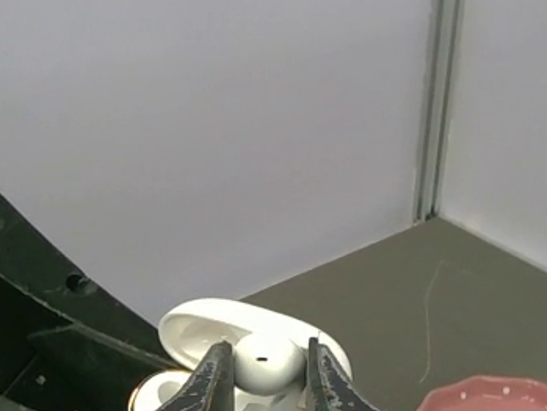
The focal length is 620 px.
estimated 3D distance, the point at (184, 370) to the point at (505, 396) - 49.0 centimeters
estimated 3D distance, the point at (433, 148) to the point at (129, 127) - 46.5 centimeters
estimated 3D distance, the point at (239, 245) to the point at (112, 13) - 31.5 centimeters
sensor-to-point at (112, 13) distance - 60.0 centimeters
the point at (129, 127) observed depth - 64.8 centimeters
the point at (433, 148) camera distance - 91.2 centimeters
